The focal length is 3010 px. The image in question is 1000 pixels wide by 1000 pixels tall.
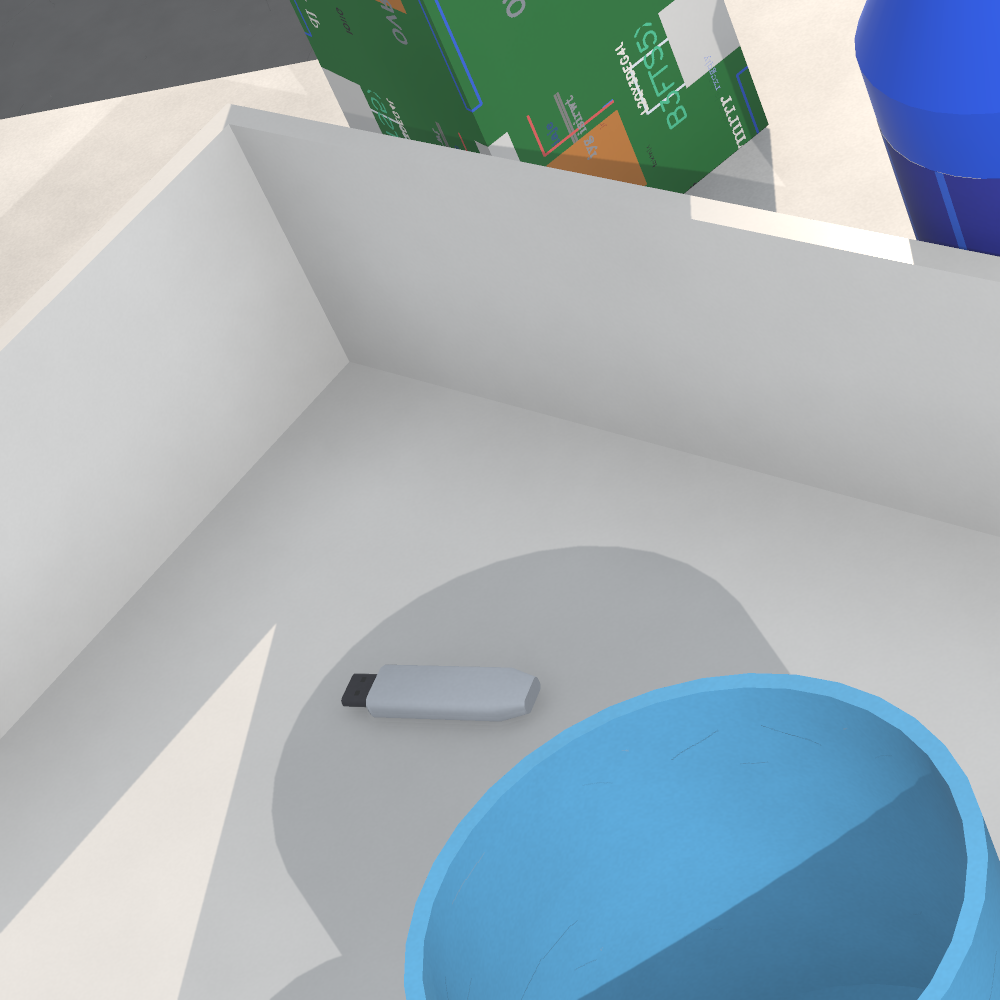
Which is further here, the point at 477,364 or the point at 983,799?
the point at 477,364

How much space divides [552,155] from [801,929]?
0.235 meters

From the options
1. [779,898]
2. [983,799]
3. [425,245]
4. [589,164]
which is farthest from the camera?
[589,164]

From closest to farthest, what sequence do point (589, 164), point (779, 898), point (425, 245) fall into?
1. point (779, 898)
2. point (425, 245)
3. point (589, 164)

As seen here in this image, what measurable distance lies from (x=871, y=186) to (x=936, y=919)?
244 mm

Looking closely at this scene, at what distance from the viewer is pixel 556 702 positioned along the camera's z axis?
0.603m

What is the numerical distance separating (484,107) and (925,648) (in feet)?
0.560

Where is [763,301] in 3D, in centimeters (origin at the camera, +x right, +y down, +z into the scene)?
(5.1, -3.9, 58.5)

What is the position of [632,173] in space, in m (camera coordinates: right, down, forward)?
(0.031, -0.076, 0.703)

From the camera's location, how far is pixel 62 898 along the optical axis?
612 mm

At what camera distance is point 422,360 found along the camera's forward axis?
27.06 inches

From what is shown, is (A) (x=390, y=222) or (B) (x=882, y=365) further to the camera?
(A) (x=390, y=222)

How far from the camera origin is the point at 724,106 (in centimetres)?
71.3

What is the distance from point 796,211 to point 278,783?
7.40 inches

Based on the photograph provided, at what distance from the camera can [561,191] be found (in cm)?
60.2

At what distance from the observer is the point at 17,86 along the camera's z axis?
245.0cm

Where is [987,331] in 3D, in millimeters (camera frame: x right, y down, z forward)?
(89, -31, 547)

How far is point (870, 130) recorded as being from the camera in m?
0.709

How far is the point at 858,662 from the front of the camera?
0.582m

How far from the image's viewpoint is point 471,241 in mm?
637

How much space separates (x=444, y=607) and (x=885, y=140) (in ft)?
0.478

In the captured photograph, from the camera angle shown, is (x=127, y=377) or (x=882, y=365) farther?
(x=127, y=377)

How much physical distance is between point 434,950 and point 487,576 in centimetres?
18.6
